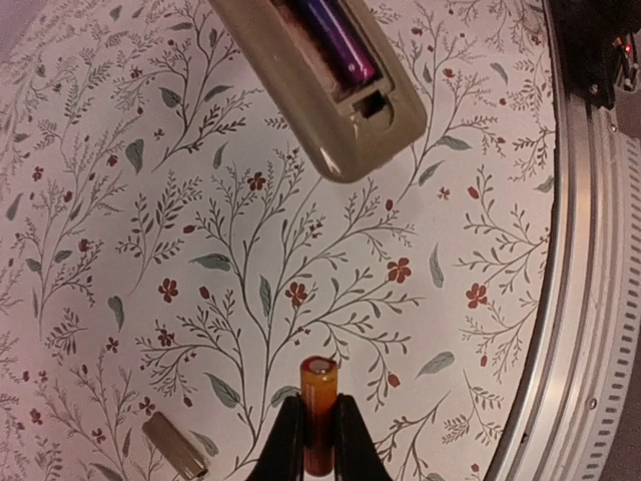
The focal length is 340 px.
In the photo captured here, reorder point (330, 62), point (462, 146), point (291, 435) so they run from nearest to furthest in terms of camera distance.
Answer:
point (291, 435) → point (330, 62) → point (462, 146)

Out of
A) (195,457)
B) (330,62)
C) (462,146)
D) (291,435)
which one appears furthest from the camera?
(462,146)

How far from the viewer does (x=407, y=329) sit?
227 mm

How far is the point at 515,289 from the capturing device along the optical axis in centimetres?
23.1

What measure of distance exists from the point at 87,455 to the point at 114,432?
45mm

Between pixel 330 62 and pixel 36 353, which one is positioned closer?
pixel 330 62

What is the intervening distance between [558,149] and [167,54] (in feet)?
1.27

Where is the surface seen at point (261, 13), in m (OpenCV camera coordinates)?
(-0.018, -0.071, 0.092)

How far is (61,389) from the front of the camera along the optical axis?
217 mm

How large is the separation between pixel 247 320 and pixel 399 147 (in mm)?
164

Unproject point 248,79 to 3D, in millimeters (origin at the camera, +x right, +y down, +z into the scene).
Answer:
(-60, -136, 274)

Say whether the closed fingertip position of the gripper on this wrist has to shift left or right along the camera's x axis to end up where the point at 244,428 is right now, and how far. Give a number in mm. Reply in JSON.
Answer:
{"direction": "left", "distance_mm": 52}

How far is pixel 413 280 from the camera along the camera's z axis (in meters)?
0.23

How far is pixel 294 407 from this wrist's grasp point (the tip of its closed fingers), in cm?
1.3

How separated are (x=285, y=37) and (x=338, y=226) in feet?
0.53

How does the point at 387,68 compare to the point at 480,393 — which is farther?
the point at 480,393

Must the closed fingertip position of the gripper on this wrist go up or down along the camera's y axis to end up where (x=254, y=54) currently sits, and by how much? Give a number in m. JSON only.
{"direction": "up", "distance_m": 0.112}

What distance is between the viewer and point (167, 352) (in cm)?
22.5

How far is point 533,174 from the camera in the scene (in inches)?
9.91

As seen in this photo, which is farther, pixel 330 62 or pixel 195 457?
pixel 195 457

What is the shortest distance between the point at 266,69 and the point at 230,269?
0.16 m

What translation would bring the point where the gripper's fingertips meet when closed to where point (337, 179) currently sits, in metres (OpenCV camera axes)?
(0.006, -0.072, 0.026)

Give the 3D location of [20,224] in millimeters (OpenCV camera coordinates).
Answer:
(-294, -10, 249)

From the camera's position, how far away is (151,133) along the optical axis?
26.5 centimetres

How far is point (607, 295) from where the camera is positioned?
0.23 m

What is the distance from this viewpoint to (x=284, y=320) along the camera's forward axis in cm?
23.0

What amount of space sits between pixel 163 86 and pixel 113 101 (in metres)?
0.06
